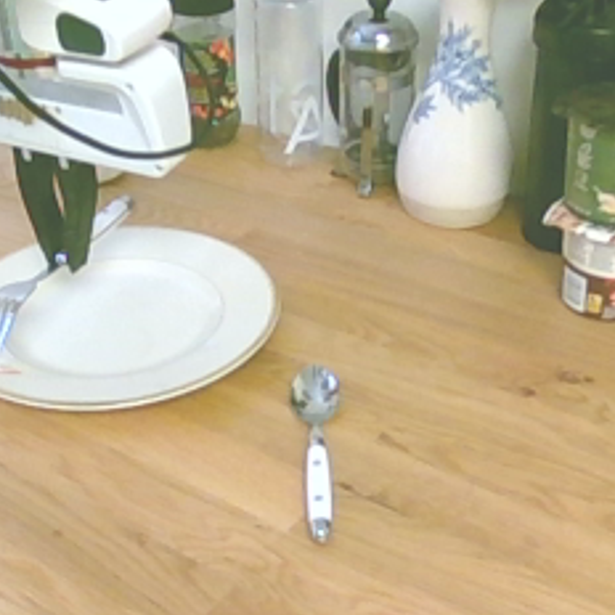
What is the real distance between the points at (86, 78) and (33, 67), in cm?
3.4
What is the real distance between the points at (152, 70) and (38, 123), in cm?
9.6
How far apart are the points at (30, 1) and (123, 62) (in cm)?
6.1
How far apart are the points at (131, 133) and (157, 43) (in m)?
0.057
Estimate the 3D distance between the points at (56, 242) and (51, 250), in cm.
0.8
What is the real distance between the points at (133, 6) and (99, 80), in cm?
4.9
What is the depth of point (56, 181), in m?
0.714
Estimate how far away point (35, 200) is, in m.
0.733
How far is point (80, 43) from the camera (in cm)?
61.2
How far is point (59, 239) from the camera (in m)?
0.754
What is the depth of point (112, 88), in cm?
64.4
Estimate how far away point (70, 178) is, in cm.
70.8
